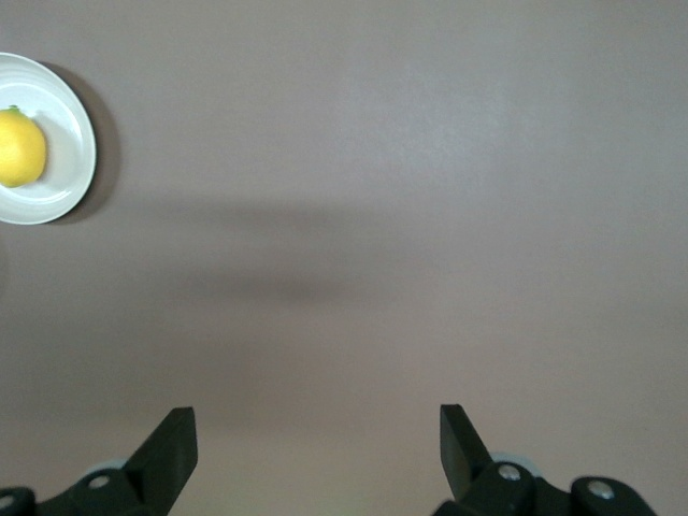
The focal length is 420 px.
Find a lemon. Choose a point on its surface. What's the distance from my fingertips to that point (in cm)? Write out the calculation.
Where the fingertips would meet: pixel (319, 411), depth ≈ 16.4 cm
Lemon: pixel (18, 148), depth ≈ 46.5 cm
Ahead = object depth − fingertip depth = 46.5 − 16.4 = 30.1 cm
Right of the fingertips ≈ -35.9 cm
Down from the fingertips ≈ -18.5 cm
Straight-line distance = √(ahead² + right² + down²) = √(30.1² + (-35.9)² + (-18.5)²) = 50.4 cm
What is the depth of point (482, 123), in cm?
49.3
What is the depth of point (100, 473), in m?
0.105
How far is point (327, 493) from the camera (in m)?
0.613
